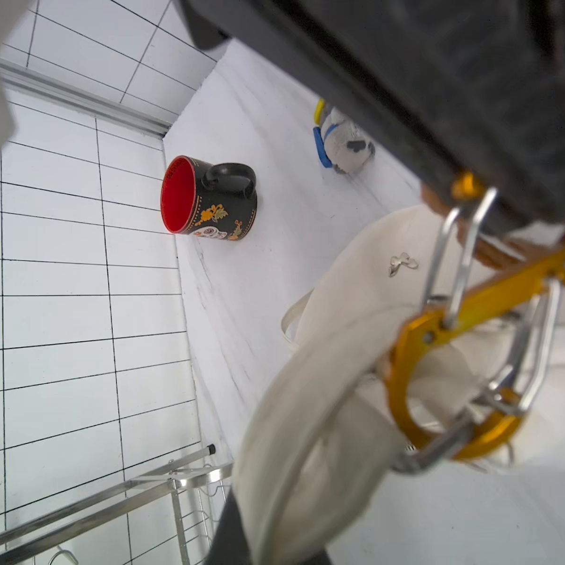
Q: The black mug located at (208, 195) and the small plush toy located at (337, 156): which of them is farther from the lens?
(1) the small plush toy
(2) the black mug
A: (2)
Q: Whats the length of the black mug located at (208, 195)
(1) 5.8 inches
(2) 2.6 inches
(3) 3.9 inches
A: (1)
